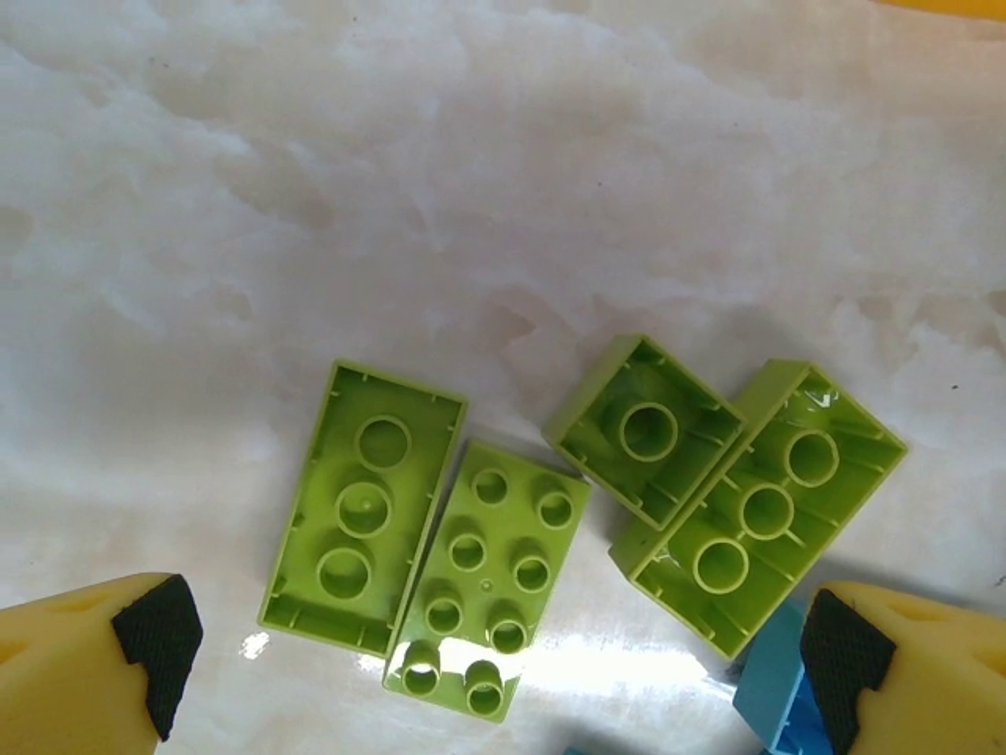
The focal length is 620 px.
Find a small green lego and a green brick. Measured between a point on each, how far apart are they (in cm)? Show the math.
Small green lego: at (811, 455), depth ≈ 14.3 cm
Green brick: at (385, 433), depth ≈ 14.4 cm
Gap in the image plane ≈ 9.9 cm
Depth gap = 14.4 - 14.3 = 0.1 cm
Distance = sqrt(gap in the image plane^2 + depth gap^2) = sqrt(9.9^2 + 0.1^2) = 9.9 cm
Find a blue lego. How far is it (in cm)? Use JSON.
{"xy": [774, 699], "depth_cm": 14.5}
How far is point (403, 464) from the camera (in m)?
0.14
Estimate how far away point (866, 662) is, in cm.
7.9
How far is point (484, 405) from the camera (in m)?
0.15
